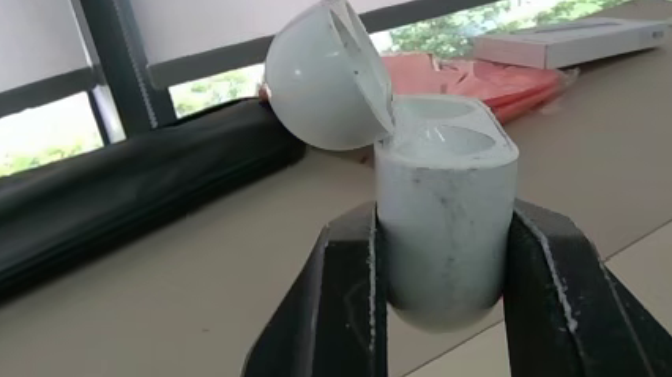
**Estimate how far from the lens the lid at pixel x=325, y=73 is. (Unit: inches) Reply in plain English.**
The lid at pixel x=325, y=73 sits 3.2 in from the camera.

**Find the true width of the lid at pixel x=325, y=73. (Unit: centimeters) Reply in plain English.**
The span of the lid at pixel x=325, y=73 from edge to edge is 1.7 cm.

